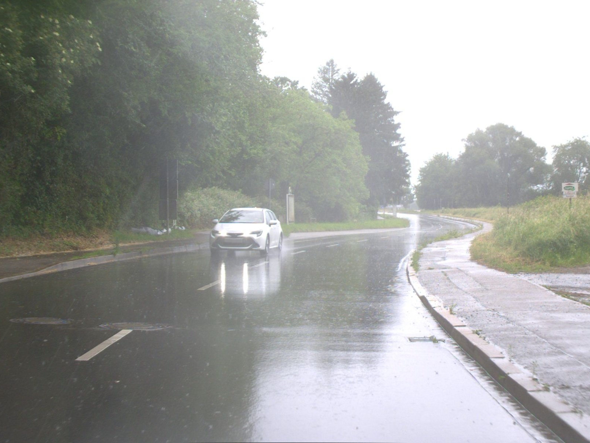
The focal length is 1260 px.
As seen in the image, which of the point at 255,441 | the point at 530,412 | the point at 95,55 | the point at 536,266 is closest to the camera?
the point at 255,441

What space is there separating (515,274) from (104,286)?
16.9 metres

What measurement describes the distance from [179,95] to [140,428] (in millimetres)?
32493

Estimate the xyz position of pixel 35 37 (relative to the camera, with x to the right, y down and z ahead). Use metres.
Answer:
(-5.69, -4.00, 27.59)

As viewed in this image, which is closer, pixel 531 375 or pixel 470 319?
pixel 531 375

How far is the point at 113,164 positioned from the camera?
39.2 m

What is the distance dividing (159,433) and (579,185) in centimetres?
3628

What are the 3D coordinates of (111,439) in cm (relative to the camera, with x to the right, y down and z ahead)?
(-117, 138, 805)

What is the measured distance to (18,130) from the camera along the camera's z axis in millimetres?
29186

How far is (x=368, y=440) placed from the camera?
833 centimetres

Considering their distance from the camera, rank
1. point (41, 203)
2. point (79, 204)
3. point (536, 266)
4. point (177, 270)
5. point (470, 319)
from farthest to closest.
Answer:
point (177, 270)
point (79, 204)
point (41, 203)
point (536, 266)
point (470, 319)

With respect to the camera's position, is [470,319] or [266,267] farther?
[266,267]

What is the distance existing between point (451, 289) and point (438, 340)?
7.62 metres

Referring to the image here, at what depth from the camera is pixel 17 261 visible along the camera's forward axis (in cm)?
2784

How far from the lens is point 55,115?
3126 centimetres

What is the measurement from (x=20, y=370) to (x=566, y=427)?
24.8m

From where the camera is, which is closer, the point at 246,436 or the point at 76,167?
the point at 246,436

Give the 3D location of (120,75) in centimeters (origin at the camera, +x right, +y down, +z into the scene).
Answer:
(-473, -393, 3425)

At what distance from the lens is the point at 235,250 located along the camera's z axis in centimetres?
3940

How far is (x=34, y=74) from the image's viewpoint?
27.6 metres

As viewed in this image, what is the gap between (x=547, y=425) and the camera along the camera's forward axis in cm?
887

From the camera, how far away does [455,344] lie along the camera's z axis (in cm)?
1397

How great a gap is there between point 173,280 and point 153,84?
1445 cm
